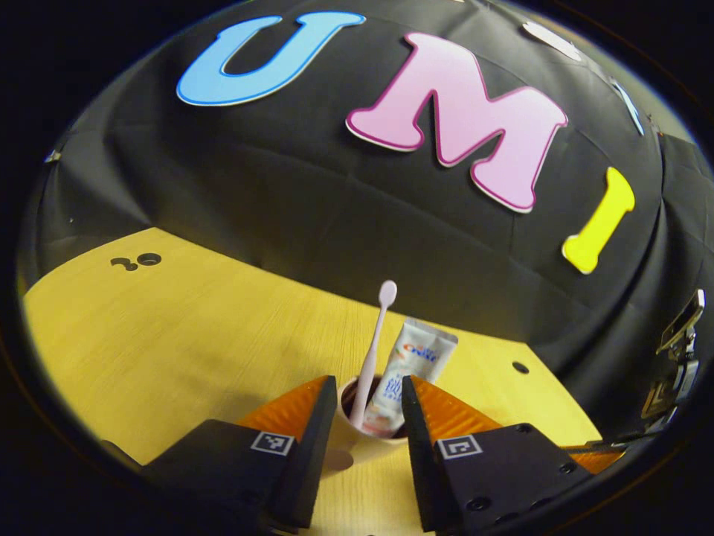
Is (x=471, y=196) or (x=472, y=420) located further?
(x=471, y=196)

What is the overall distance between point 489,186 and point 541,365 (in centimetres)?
53.3

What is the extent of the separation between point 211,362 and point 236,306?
0.429 feet

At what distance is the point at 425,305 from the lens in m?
0.469

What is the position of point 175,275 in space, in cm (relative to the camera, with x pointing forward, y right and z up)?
(33.4, -32.6, -1.3)

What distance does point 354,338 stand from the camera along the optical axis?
0.371 meters

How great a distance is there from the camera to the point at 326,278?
45.4cm

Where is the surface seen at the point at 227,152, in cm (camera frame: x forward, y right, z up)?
(31.7, -22.3, 22.3)

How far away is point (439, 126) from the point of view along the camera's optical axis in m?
0.283

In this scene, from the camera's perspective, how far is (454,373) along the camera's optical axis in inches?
13.69

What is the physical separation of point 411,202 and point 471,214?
0.107m

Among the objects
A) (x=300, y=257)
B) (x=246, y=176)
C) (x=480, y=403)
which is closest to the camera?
(x=480, y=403)

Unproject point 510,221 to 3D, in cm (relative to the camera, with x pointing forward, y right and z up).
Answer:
(35.5, 27.3, 9.7)

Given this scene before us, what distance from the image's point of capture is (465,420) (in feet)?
0.259

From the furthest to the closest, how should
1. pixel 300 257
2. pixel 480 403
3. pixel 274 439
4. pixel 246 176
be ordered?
pixel 300 257, pixel 246 176, pixel 480 403, pixel 274 439

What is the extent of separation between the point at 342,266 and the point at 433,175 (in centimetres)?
23.9

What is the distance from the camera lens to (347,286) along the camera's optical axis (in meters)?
0.459

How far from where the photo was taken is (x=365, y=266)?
42.9 centimetres

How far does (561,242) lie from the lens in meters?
0.362

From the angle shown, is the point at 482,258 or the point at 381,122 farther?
the point at 482,258

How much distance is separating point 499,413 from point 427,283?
0.305m

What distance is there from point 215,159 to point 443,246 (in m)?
0.442

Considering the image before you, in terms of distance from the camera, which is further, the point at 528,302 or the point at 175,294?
the point at 528,302
